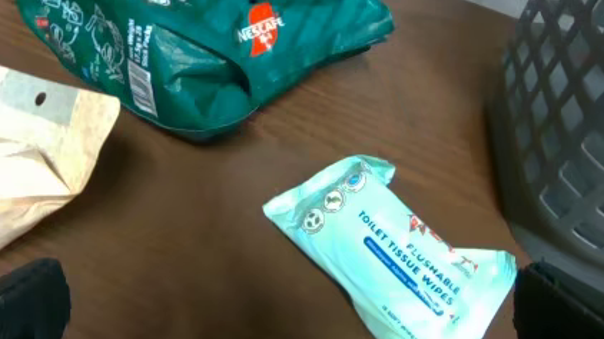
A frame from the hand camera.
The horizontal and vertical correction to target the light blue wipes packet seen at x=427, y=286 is 2.6 inches to the right and 3.7 inches down.
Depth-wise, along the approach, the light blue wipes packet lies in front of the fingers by 3.6 inches.
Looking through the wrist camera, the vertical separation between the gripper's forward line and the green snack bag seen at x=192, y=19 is 0.2 inches up.
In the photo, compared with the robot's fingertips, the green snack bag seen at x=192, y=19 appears higher.
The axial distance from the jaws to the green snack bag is 8.0 inches.
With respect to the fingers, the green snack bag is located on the left.
